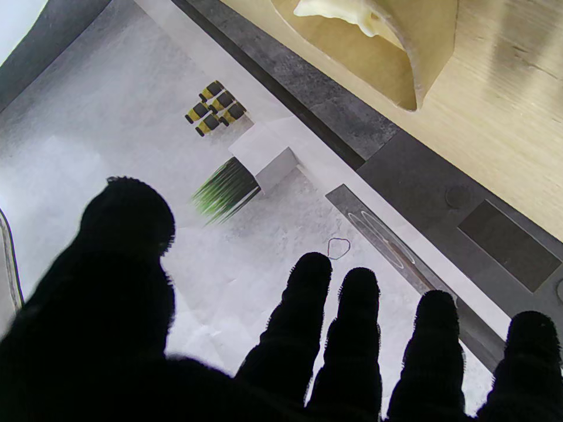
| nearest pick (the spot at pixel (460, 222), the spot at pixel (187, 115)) | The spot at pixel (460, 222). |
| the spot at pixel (546, 61) observed depth | 5.6 inches. |
| the spot at pixel (264, 195) distance to camera | 21.1 inches. |
| distance from camera to the spot at pixel (431, 266) | 16.5 inches. |
| the spot at pixel (339, 181) range from camera | 19.5 inches. |
| the spot at pixel (301, 222) depth from viewpoint | 19.7 inches. |
| measured distance the spot at pixel (187, 115) to the spot at pixel (339, 181) | 13.1 inches. |
